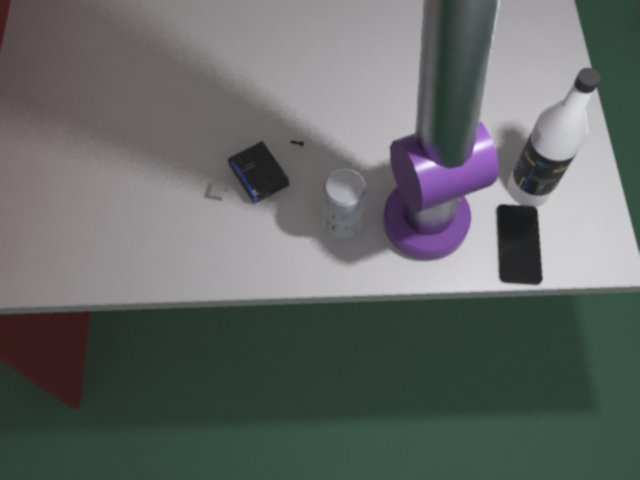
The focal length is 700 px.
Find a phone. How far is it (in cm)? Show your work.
Position in the image: (519, 244)
Edges: (498, 245), (539, 243)
Size in the image = sqrt((539 - 498)^2 + (245 - 243)^2) = 41 px
Actual size: about 6.8 cm
Depth = focal length * actual size / size in the image = 700 * 6.8 / 41 = 116.1 cm
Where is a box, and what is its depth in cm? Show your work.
Position in the image: (258, 172)
Edges: (244, 150), (272, 193)
Size in the image = sqrt((272 - 244)^2 + (193 - 150)^2) = 51 px
Actual size: about 9.3 cm
Depth = focal length * actual size / size in the image = 700 * 9.3 / 51 = 127.6 cm
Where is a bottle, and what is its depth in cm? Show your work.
Position in the image: (553, 143)
Edges: (534, 125), (579, 147)
Size in the image = sqrt((579 - 534)^2 + (147 - 125)^2) = 50 px
Actual size: about 7.3 cm
Depth = focal length * actual size / size in the image = 700 * 7.3 / 50 = 102.2 cm
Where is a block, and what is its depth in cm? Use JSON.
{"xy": [218, 190], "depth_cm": 119.8}
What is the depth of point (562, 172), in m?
1.105
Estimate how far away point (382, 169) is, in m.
1.232
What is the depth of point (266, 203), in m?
1.202
